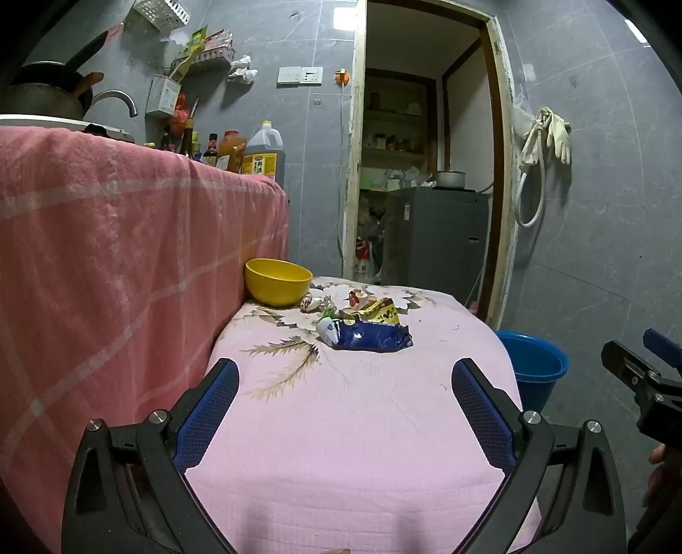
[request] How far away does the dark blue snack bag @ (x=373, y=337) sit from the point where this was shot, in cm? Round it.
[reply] 36 cm
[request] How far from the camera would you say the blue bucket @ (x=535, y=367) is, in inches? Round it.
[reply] 22 in
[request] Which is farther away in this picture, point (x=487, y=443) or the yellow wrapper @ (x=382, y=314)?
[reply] the yellow wrapper @ (x=382, y=314)
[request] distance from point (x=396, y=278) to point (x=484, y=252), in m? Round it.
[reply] 0.58 m
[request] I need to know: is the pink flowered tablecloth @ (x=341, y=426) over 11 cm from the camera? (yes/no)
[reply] yes
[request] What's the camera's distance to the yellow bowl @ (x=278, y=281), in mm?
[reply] 460 mm
